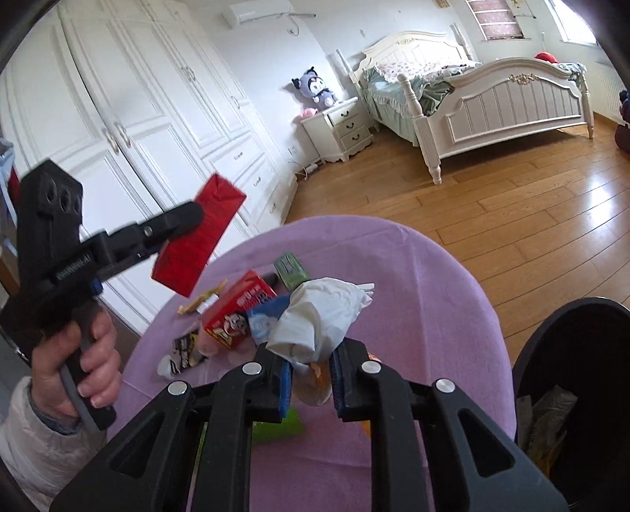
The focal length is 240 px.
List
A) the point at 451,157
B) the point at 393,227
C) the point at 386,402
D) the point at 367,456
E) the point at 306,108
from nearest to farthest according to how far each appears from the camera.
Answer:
1. the point at 386,402
2. the point at 367,456
3. the point at 393,227
4. the point at 451,157
5. the point at 306,108

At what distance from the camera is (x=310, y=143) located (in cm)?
258.7

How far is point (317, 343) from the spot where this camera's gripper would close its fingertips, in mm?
38

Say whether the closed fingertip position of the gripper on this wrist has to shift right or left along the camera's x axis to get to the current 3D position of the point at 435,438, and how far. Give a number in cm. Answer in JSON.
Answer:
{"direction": "right", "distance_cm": 3.8}

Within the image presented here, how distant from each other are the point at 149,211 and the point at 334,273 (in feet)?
2.67

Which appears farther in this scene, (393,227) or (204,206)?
(393,227)

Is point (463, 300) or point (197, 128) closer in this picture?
point (463, 300)

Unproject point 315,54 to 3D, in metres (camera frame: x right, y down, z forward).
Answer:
(0.091, -2.647, 2.227)

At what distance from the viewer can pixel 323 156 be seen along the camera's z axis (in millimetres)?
2629

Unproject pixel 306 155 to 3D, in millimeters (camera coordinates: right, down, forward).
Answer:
(-26, -1243, 2624)

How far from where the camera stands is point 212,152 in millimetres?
1210

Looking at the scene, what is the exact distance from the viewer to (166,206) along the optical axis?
82.6 centimetres

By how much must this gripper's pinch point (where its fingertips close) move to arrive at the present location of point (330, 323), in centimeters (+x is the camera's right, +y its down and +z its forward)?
(0.8, -1.2, -3.4)

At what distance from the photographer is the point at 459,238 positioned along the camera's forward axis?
91.2 centimetres

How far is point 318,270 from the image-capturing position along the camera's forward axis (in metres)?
0.30

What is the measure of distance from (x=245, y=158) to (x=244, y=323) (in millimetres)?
1573

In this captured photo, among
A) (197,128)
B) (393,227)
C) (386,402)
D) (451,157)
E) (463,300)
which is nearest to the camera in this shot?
(386,402)

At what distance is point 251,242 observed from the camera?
0.45 m

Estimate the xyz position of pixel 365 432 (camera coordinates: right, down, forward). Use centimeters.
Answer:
(3.9, 11.7, 13.4)

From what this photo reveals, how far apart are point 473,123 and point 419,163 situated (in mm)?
594

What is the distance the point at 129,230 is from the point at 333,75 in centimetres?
337.5

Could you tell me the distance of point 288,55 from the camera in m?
2.10

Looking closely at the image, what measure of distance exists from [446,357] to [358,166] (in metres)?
2.22

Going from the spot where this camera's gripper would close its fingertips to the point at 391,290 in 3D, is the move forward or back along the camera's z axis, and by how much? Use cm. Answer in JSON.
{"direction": "forward", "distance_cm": 8.6}

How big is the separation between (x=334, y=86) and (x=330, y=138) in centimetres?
96.4

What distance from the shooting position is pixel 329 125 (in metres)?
2.21
